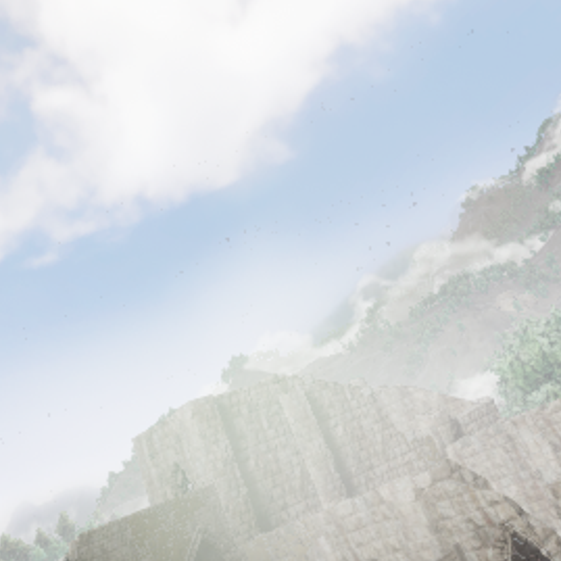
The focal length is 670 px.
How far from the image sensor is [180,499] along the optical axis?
1063 inches

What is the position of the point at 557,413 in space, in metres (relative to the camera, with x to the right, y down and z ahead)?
(12.82, 6.04, 32.73)

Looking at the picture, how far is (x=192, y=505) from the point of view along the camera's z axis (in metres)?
27.2

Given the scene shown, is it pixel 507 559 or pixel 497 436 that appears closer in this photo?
pixel 507 559

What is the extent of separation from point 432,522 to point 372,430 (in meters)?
14.5

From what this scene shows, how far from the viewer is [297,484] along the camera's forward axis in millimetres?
30955

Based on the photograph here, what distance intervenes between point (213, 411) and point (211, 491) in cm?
328

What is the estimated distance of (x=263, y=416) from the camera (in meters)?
31.6

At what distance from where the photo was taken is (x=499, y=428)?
115ft

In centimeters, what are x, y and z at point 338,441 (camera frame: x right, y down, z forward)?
(270, 759, 3349)

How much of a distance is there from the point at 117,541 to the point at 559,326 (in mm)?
34649

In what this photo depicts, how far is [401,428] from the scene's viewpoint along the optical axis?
46.1 meters

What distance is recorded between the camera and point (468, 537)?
1993cm

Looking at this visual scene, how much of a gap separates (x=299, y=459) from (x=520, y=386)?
2180 centimetres

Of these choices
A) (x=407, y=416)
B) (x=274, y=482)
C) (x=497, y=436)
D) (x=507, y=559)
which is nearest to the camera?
(x=507, y=559)

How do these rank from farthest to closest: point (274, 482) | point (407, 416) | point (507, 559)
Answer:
point (407, 416)
point (274, 482)
point (507, 559)

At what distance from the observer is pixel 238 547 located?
27.7 meters

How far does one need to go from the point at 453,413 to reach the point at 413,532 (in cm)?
2303

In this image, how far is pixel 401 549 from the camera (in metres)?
21.8

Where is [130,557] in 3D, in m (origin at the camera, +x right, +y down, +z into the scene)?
(-5.42, 9.71, 24.58)

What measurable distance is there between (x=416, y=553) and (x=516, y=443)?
51.0ft

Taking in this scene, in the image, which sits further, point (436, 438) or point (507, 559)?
point (436, 438)
